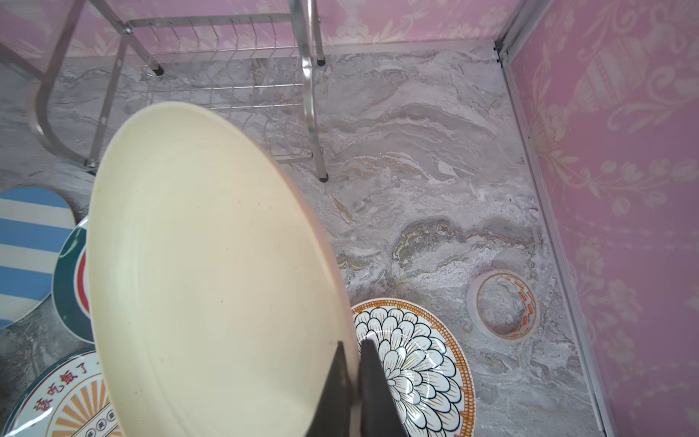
<question>What's the camera's distance to the spot at (419,362)?
Options: 0.176 m | 0.349 m | 0.045 m | 0.089 m</question>
<answer>0.349 m</answer>
<question>how much farther is the spot at (83,41) compared to the spot at (318,355)
Options: 0.380 m | 0.194 m | 0.743 m</question>
<answer>0.380 m</answer>
<question>How much farther from the camera is the spot at (55,343) than the spot at (277,407)?
Options: 0.484 m | 0.241 m | 0.969 m</question>
<answer>0.241 m</answer>
<question>What distance separates the spot at (362,202) from the camera?
Options: 0.198 m | 0.414 m</question>
<answer>0.414 m</answer>
<question>Give me the direct distance from the spot at (106,260) to the spot at (419,362).
Options: 0.575 m | 0.348 m | 0.949 m | 1.567 m</question>
<answer>0.348 m</answer>
<question>Tell me how far into the scene the spot at (106,260) sits, measured from the camera.
Options: 0.344 m | 0.744 m | 0.159 m | 1.608 m</question>
<answer>0.159 m</answer>
